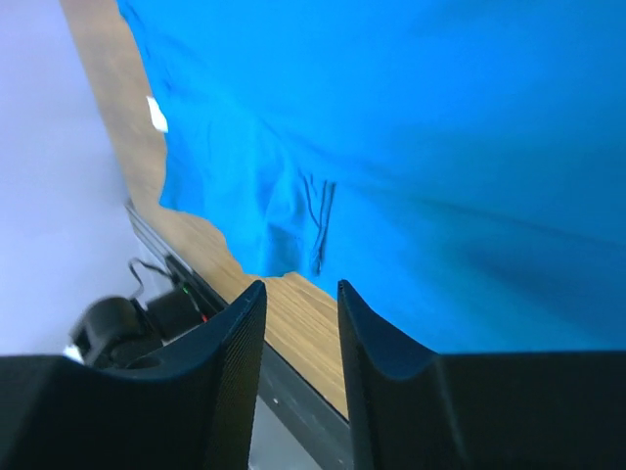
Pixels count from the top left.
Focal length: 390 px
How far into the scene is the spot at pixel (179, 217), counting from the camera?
463 mm
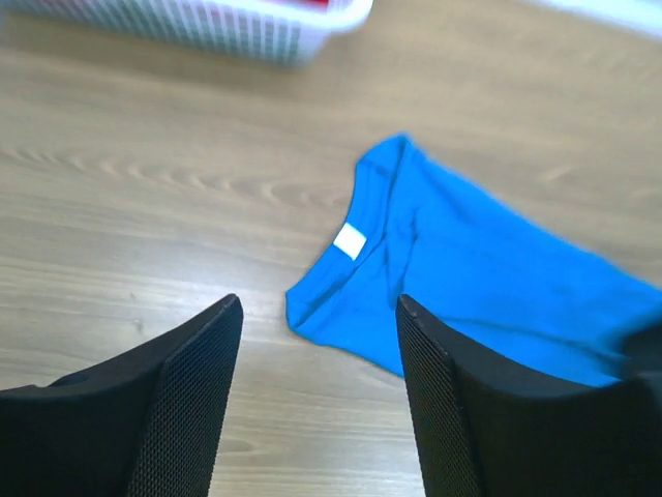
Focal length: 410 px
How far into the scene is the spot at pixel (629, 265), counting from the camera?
425 mm
